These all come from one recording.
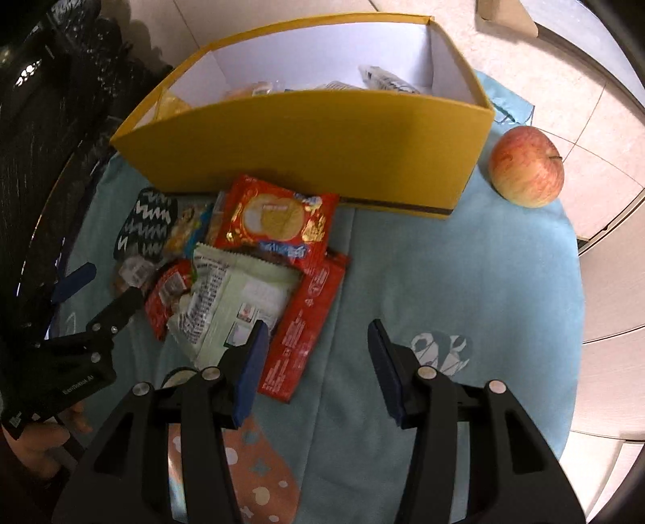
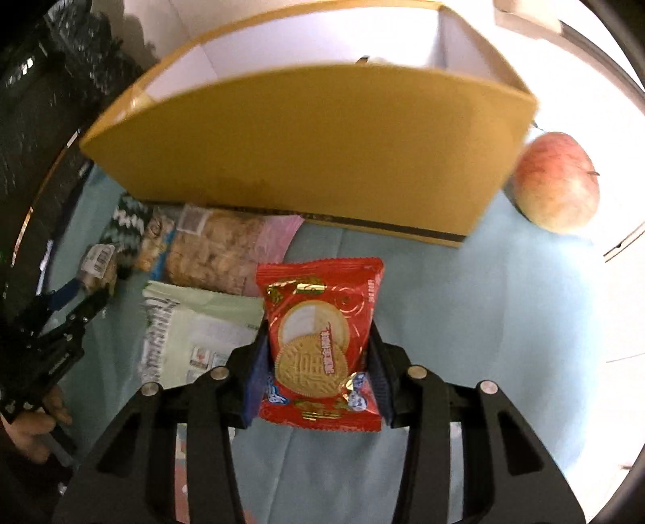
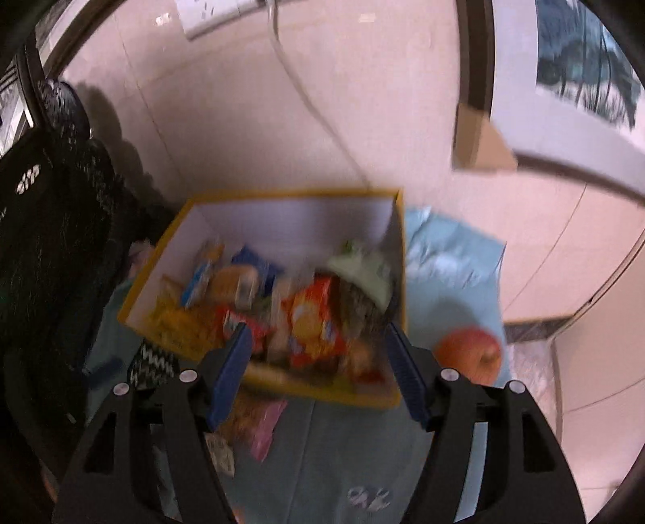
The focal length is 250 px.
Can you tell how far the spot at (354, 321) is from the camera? 25.8 cm.
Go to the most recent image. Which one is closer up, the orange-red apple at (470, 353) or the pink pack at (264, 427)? The orange-red apple.
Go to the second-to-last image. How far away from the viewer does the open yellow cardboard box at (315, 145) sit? 10.0 cm.
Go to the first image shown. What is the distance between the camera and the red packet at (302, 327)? 17.0 cm.
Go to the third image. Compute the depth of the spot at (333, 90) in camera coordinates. 26.3 cm.
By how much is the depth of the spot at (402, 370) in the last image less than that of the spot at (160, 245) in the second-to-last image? 8.3 cm.
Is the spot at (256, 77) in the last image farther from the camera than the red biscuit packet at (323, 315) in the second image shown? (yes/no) Yes.
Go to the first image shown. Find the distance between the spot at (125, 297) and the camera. 13.4 cm.
